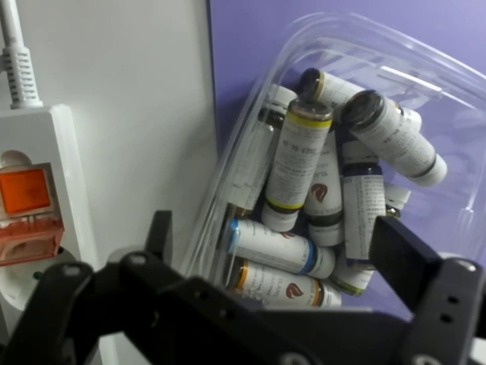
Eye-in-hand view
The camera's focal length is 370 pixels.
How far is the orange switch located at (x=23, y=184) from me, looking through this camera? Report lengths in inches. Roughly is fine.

7 inches

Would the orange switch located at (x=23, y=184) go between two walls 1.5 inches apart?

yes

